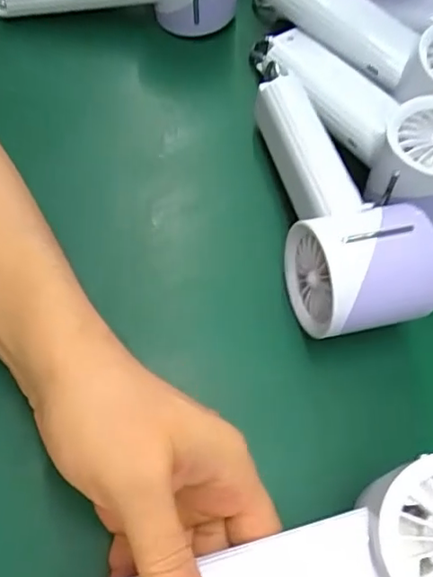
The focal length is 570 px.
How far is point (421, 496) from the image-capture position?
21.9 centimetres

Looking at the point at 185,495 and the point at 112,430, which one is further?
the point at 185,495

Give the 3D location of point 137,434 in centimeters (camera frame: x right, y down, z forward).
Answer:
(-3.0, 5.6, 21.0)

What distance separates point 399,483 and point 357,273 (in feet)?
0.353

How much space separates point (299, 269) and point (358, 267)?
0.147 ft

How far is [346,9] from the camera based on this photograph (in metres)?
0.429

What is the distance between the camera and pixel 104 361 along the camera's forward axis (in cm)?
23.5

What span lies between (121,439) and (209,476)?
0.043 m

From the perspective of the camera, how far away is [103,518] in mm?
262

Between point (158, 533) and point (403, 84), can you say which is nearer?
point (158, 533)

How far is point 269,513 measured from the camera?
0.243 m

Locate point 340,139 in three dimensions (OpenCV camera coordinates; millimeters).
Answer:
(76, -92, 371)

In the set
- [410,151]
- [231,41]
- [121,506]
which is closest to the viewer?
[121,506]

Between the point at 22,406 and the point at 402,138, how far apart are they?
10.09 inches

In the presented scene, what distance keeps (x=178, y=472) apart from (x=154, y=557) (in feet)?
0.107

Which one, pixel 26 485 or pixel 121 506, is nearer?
pixel 121 506

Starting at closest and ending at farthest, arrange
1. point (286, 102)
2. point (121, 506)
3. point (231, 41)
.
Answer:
point (121, 506) < point (286, 102) < point (231, 41)

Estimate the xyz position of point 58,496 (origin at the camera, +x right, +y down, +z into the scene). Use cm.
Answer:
(-8.0, 10.6, 27.5)

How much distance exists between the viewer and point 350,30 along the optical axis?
0.429 meters

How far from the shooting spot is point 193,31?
436 millimetres

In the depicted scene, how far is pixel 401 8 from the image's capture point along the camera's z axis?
0.426 meters

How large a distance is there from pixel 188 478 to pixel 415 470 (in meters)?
0.086

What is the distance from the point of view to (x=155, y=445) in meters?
0.210
